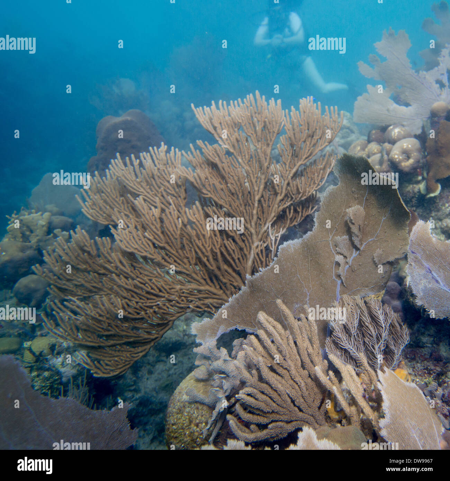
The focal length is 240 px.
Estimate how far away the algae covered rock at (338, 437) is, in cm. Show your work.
Edges: (317, 437), (366, 437)
True size ≈ 32.8 cm
Size in pixels = 366 - 317 = 49 px
Depth = focal length × true size / size in pixels = 240 × 32.8 / 49 = 160.7 cm
